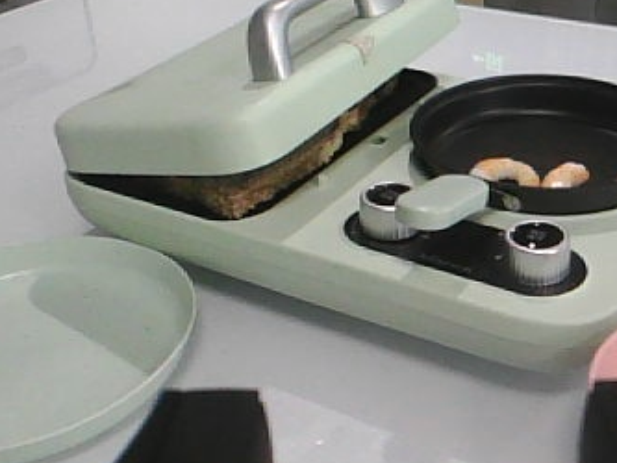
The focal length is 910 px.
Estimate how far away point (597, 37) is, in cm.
91.7
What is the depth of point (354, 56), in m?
0.529
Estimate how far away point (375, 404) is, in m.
0.457
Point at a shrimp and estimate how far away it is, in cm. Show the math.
Position in the image: (497, 167)
Endpoints: (474, 165), (536, 175)
Size in the image = √((536 − 474)² + (175 − 165)²) = 63 px
Physical size ≈ 3.7 cm
Distance = focal length × physical size ÷ size in the image = 910 × 3.7 ÷ 63 = 53.4 cm
